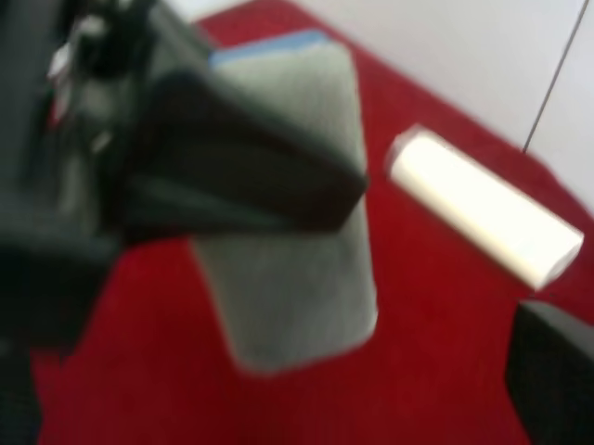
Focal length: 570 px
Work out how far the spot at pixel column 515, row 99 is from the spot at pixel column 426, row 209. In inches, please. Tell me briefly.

My estimate is 5.6 inches.

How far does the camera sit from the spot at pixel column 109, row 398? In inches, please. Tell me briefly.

15.4 inches or so.

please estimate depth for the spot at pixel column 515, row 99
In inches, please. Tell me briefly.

About 20.8 inches.

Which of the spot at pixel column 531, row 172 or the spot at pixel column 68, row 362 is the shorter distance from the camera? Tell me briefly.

The closer one is the spot at pixel column 68, row 362.

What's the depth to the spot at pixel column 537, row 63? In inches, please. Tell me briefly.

The spot at pixel column 537, row 63 sits about 19.4 inches away.

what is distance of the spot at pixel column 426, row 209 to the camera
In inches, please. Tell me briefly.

19.2 inches from the camera.

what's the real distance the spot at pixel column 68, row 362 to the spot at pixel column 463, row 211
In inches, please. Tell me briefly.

The distance is about 12.2 inches.

